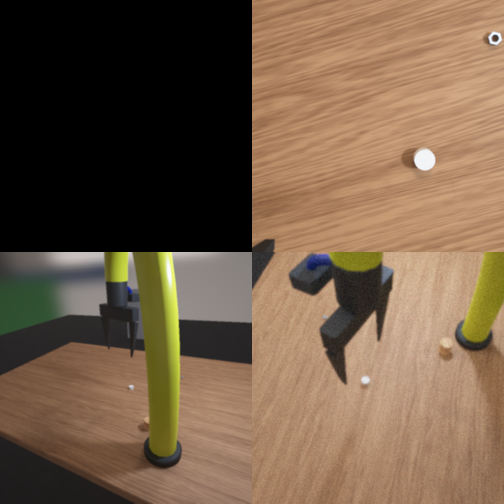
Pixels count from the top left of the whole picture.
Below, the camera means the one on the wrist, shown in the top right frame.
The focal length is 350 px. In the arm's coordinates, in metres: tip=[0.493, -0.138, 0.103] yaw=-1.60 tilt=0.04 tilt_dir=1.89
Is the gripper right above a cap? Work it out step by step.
Cap: pixel (423, 158)
Where the gripper would land: (388, 176)
Offset right in the image ≈ 0.028 m
Offset up in the image ≈ 0.018 m
Image right, in the arm's axes = (cos(yaw), sin(yaw)) = (cos(-1.60), sin(-1.60)) = (-0.029, -1.000)
Image up, in the arm's axes = (-sin(yaw), cos(yaw)) = (1.000, -0.029)
Move = offset right * image right + offset up * image up = 0.028 * (-0.029, -1.000) + 0.018 * (1.000, -0.029) = (0.017, -0.029) m
Target = tip + move = (0.493, -0.138) + (0.017, -0.029) = (0.510, -0.167) m
Distance to move = sqrt(0.017^2 + (-0.029)^2) = 0.034 m
Lined up (within 0.02 m)? 0.034 >= 0.02, so no
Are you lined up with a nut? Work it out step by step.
Nut: pixel (495, 34)
Where the gripper would land: (388, 176)
Offset right in the image ≈ 0.085 m
Offset up in the image ≈ 0.123 m
Image right, in the arm's axes = (cos(yaw), sin(yaw)) = (cos(-1.60), sin(-1.60)) = (-0.029, -1.000)
Image up, in the arm's axes = (-sin(yaw), cos(yaw)) = (1.000, -0.029)
Move = offset right * image right + offset up * image up = 0.085 * (-0.029, -1.000) + 0.123 * (1.000, -0.029) = (0.121, -0.089) m
Target = tip + move = (0.493, -0.138) + (0.121, -0.089) = (0.614, -0.227) m
Distance to move = sqrt(0.121^2 + (-0.089)^2) = 0.150 m
Lined up (within 0.02 m)? 0.150 >= 0.02, so no
